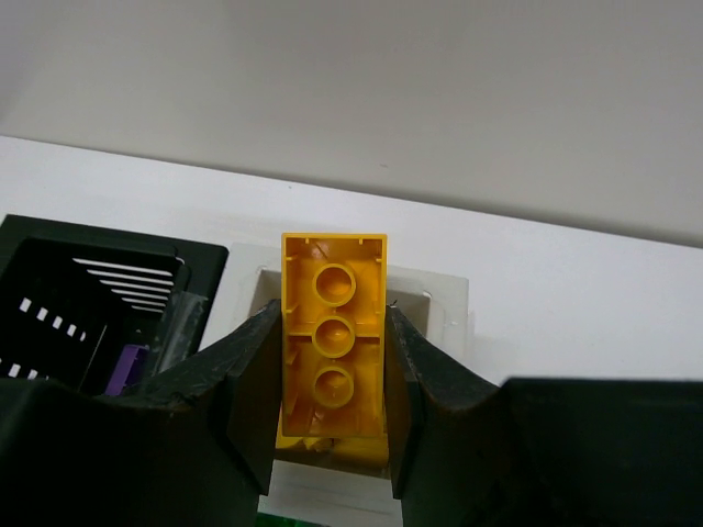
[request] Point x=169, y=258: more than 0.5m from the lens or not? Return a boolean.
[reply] false
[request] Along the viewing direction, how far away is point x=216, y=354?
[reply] about 0.097m
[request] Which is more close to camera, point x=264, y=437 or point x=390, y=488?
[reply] point x=264, y=437
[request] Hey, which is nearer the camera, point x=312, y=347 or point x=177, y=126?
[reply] point x=312, y=347
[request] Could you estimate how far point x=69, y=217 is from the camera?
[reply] about 0.350m
